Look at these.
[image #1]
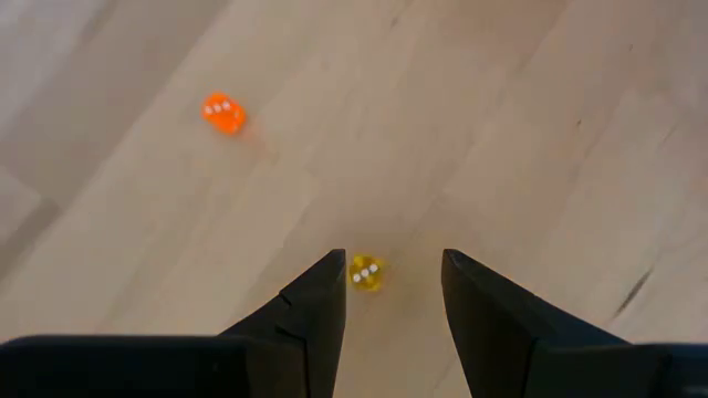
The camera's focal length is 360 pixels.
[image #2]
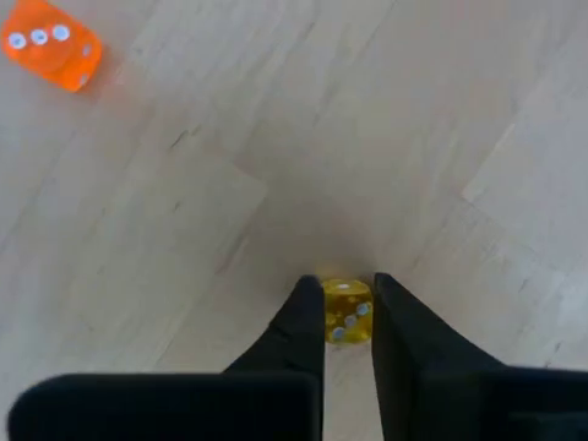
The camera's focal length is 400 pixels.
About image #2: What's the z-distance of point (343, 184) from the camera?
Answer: 8.6 centimeters.
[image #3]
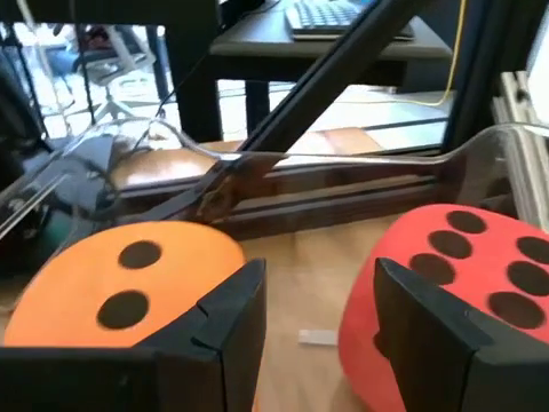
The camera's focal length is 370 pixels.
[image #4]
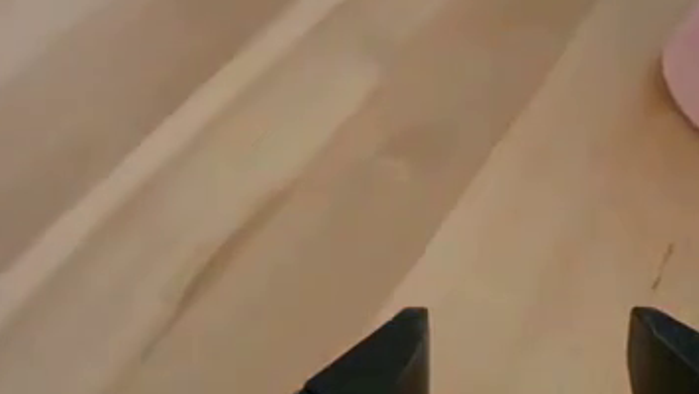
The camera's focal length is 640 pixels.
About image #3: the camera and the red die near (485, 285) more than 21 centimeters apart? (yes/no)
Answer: No.
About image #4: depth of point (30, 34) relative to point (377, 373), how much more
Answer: 15.1 centimeters.
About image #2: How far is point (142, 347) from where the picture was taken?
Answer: 8.6 centimeters.
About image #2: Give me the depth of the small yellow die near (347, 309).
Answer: 9.2 centimeters.
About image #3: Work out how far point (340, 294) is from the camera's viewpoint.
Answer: 24.2 centimeters.
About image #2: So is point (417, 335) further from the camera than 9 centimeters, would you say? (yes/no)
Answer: No.
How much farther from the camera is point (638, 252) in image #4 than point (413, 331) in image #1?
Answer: 5.6 centimeters.
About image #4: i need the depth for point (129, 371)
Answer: 18.2 centimeters.
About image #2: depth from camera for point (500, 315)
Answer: 10.2 centimeters.
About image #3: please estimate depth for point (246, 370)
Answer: 7.8 centimeters.
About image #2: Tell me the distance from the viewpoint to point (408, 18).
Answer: 8.1 centimeters.
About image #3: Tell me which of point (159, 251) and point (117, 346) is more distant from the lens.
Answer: Point (159, 251).
